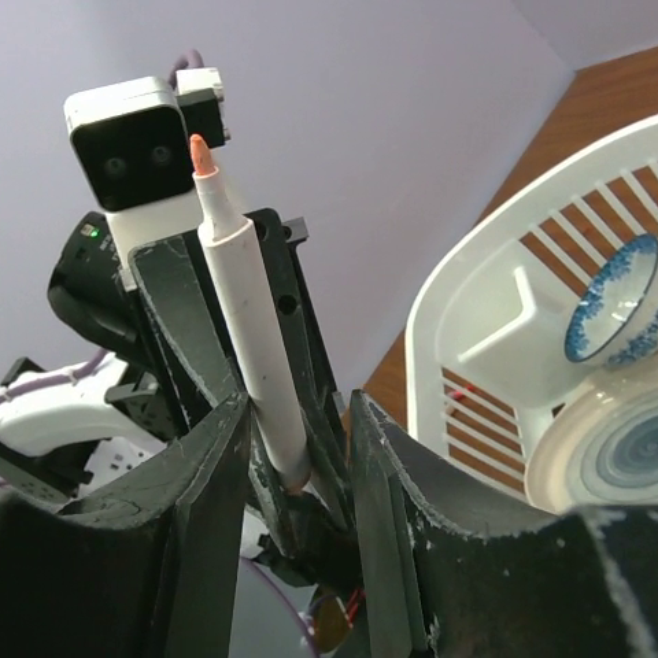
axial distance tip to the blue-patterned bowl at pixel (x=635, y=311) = 18 centimeters.
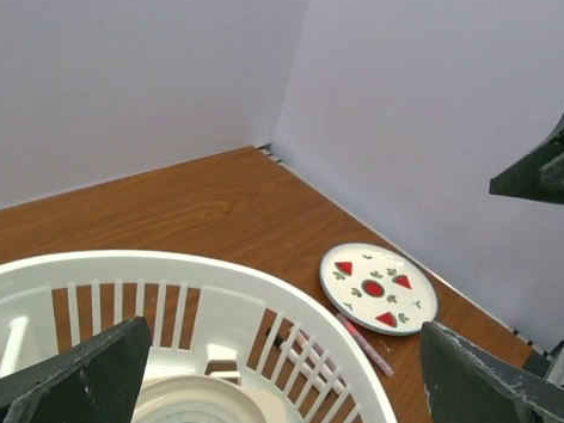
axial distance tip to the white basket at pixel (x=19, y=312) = 17 centimeters.
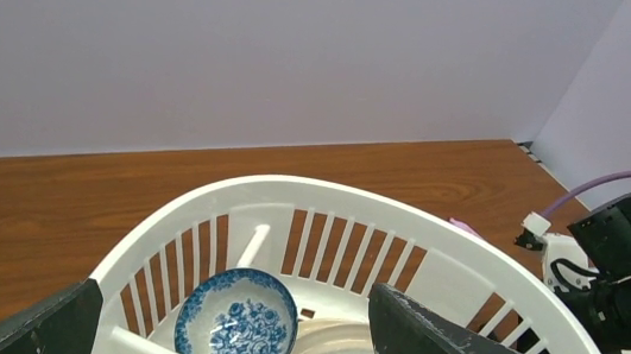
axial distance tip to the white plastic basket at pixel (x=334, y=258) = 24 centimeters.
